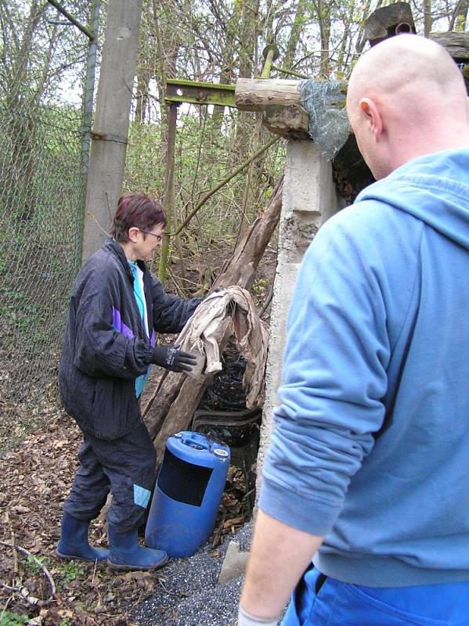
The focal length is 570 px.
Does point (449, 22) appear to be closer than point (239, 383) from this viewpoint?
No

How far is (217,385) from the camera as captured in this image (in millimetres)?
4117

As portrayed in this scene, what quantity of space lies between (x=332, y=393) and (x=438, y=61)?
0.71 meters

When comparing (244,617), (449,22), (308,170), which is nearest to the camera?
(244,617)

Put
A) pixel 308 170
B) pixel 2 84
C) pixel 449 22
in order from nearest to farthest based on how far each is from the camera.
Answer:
pixel 308 170, pixel 2 84, pixel 449 22

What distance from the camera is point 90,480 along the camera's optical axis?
338 centimetres

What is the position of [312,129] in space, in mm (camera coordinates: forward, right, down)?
(2893, 394, -933)

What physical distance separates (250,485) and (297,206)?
6.39 ft

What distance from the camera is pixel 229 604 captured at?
2945 mm

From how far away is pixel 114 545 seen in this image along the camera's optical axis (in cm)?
339

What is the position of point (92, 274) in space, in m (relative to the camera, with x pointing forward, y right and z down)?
(3.02, -0.75, -0.21)

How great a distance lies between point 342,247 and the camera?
3.35ft

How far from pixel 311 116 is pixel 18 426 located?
3.11 metres

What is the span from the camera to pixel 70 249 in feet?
15.6

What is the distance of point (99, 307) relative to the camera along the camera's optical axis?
294 cm

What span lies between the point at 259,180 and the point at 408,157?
5369 millimetres

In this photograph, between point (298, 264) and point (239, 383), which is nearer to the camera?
point (298, 264)

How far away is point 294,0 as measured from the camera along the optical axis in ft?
21.6

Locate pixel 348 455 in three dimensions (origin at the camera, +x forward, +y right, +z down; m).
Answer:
(1.01, 0.20, 0.25)

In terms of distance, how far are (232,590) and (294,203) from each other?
84.1 inches

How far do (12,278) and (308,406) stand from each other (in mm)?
3833

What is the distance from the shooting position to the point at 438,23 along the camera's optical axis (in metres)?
6.73
